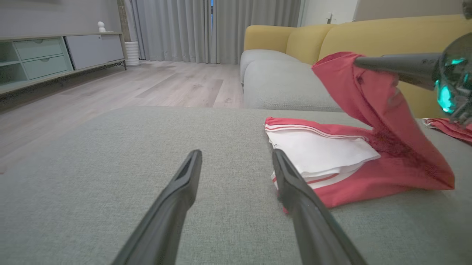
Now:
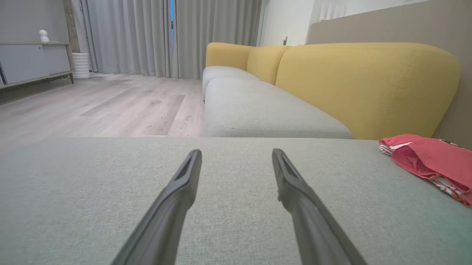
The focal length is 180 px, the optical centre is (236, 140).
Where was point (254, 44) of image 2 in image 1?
[295, 25]
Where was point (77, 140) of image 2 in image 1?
[150, 106]
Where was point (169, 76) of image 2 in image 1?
[208, 62]
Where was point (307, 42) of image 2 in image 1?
[355, 19]
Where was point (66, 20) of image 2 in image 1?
[118, 11]
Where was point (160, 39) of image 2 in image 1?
[200, 25]
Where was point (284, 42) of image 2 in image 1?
[329, 20]
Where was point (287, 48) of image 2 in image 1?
[331, 27]
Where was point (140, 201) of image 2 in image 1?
[209, 143]
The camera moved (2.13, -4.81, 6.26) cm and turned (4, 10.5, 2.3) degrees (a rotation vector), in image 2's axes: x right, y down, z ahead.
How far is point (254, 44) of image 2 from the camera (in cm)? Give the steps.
Same point in image 1: (295, 25)
Lens distortion: small
Without the rotation = (295, 25) rotated by (-4, -10.5, -2.3) degrees = (255, 44)
Parallax in x = 255 - 254 = 1 px, too small to triangulate
Estimated depth ≈ 337.4 cm
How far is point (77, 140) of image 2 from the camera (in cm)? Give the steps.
Same point in image 1: (150, 106)
Lens distortion: too large to triangulate
Estimated depth ≈ 36.4 cm
